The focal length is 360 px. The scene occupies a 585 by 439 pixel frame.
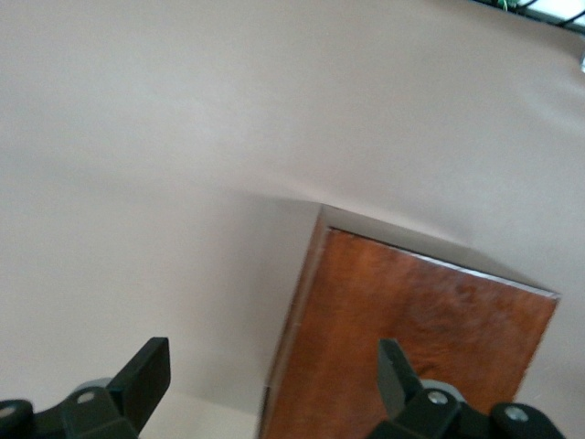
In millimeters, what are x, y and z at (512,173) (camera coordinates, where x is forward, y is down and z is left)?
(557, -79, -344)

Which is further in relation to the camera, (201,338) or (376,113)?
(201,338)

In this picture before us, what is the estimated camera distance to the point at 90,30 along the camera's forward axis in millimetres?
549

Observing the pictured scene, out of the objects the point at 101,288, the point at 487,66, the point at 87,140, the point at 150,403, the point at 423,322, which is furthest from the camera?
the point at 101,288

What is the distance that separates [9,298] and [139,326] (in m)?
0.238

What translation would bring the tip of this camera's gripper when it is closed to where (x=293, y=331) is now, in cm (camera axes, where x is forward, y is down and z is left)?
(24.3, 6.2, -0.9)

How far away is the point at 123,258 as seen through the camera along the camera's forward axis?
60.6 cm

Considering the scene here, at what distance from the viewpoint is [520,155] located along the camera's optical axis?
553mm

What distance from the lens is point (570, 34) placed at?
1.716 ft

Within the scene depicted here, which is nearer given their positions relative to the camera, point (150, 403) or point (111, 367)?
point (150, 403)

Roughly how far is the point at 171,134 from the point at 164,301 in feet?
0.931

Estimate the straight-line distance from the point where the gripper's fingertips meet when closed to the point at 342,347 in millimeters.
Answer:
245

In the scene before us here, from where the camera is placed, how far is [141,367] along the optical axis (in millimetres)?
125

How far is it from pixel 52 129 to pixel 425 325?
63.1 cm

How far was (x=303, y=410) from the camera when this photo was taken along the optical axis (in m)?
0.405

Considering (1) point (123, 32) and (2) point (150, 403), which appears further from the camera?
(1) point (123, 32)

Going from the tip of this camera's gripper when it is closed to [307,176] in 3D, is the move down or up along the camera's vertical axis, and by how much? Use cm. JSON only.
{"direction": "up", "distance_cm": 13.7}

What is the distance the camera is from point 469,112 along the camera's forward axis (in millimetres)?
546

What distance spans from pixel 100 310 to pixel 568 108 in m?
0.838

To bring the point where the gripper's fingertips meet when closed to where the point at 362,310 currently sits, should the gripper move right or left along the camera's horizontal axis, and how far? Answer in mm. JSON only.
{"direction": "right", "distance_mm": 83}

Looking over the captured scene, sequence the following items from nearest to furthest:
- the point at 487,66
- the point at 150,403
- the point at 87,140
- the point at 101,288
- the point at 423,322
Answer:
the point at 150,403 < the point at 423,322 < the point at 487,66 < the point at 87,140 < the point at 101,288

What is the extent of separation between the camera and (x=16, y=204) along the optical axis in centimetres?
59.8

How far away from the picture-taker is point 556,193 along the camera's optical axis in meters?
0.560

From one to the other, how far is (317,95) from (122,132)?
320 millimetres

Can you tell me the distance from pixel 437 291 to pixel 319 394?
0.176 meters

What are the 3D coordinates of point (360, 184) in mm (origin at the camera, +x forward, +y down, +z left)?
(569, -63, -105)

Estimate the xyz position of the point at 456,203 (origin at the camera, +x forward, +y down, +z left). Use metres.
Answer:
(0.567, -0.032, -0.259)
